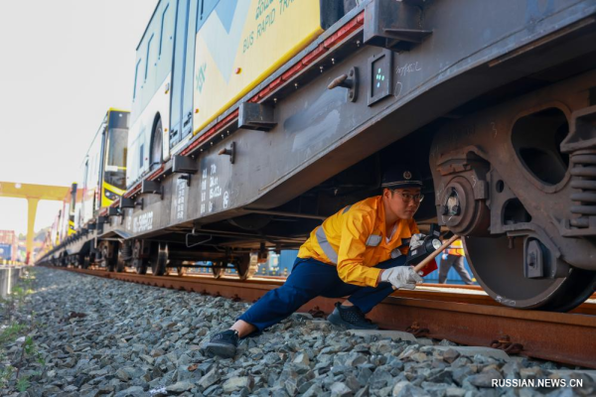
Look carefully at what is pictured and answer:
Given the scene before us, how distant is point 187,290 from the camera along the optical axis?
6992mm

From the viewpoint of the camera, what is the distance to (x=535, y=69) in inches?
84.0

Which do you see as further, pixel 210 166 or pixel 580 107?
pixel 210 166

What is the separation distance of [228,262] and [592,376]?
30.0 ft

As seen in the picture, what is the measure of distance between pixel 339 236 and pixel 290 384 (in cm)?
135

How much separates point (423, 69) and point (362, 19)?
461 millimetres

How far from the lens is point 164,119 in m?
7.52

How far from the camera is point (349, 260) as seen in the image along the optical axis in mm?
3271

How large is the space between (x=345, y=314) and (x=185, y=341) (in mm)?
1085

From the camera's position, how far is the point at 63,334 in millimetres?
4535

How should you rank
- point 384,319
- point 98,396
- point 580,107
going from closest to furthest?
point 580,107, point 98,396, point 384,319

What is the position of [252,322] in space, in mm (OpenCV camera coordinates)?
(-285, 780, 3412)

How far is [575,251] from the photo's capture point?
2.31 metres

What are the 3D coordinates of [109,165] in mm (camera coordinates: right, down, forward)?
(-4998, -883, 14359)

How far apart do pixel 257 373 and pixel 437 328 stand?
1163 millimetres

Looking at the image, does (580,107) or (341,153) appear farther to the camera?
(341,153)

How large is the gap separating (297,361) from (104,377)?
1168 mm

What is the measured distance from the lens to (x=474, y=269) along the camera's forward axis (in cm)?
324

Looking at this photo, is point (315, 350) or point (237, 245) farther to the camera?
point (237, 245)

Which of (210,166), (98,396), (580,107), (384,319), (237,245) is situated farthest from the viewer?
(237,245)

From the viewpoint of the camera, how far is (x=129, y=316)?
16.9ft

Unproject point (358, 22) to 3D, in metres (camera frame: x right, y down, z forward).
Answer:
(0.31, -0.90, 2.77)

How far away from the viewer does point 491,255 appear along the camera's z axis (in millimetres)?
3230
